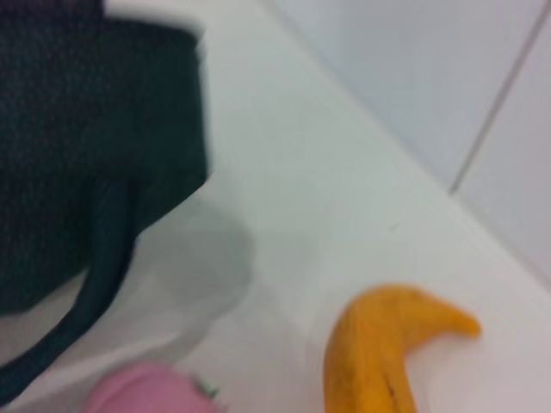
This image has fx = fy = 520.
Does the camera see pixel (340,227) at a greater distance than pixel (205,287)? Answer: yep
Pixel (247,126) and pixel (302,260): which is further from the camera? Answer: pixel (247,126)
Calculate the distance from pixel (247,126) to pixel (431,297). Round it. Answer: around 0.20m
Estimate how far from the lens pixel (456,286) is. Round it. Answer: around 0.34m
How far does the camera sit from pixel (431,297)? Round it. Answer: around 0.32m
